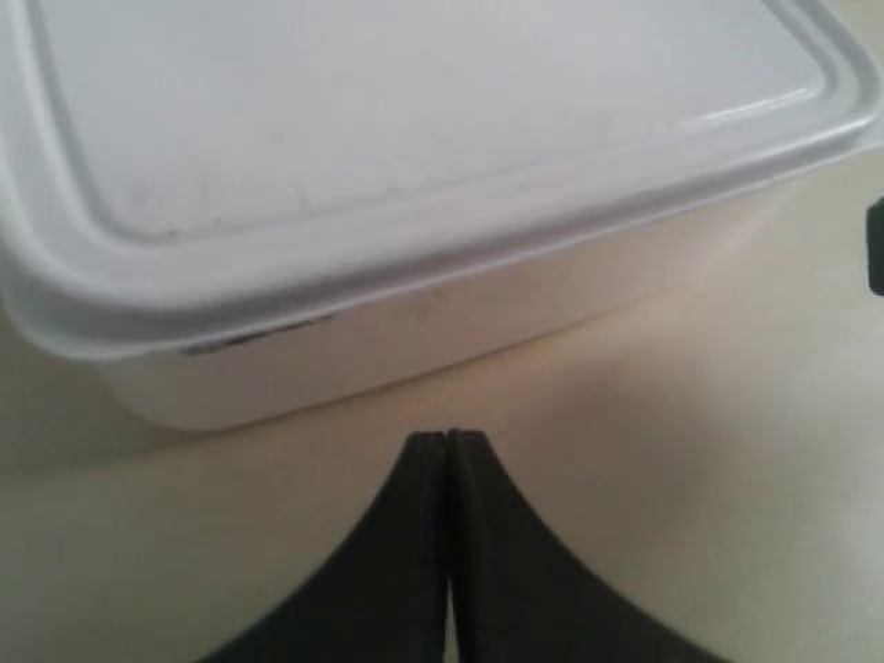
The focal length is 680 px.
Input: How close are the fingertips to the white container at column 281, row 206, distance-wise (millimeters)? Roughly is fine.
Output: 55 millimeters
